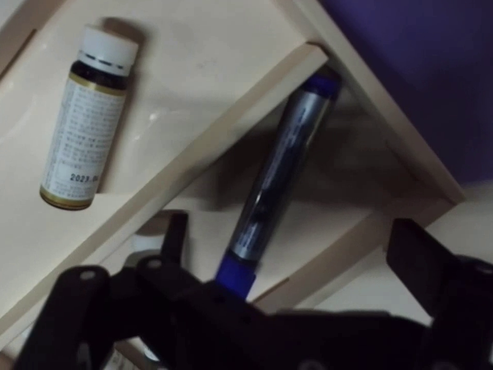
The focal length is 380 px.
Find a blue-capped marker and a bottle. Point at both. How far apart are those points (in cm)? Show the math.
Blue-capped marker: at (276, 174), depth ≈ 17.0 cm
Bottle: at (88, 123), depth ≈ 15.4 cm
Gap across the image ≈ 8.2 cm
Depth gap = 17.0 − 15.4 = 1.6 cm
Total distance = √(gap across the image² + depth gap²) = √(8.2² + 1.6²) = 8.4 cm
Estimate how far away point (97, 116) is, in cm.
15.4
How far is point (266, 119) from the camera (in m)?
0.17
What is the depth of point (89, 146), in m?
0.16
